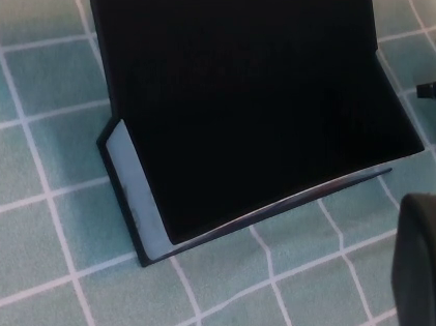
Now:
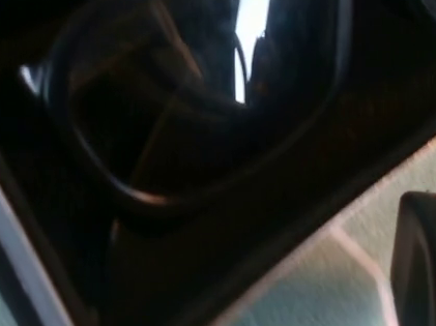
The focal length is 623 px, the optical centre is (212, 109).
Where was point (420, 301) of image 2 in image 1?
on the gripper
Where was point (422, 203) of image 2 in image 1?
on the gripper
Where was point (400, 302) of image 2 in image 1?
on the gripper
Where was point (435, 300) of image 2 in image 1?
on the gripper
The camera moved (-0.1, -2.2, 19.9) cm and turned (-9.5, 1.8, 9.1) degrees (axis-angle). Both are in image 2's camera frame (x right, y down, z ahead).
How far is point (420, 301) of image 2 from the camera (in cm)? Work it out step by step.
Match in image 1: it moves with the camera, so can't triangulate
Estimated depth ≈ 9.7 cm
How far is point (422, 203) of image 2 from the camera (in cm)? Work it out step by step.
Match in image 1: it moves with the camera, so can't triangulate
Estimated depth ≈ 10.6 cm
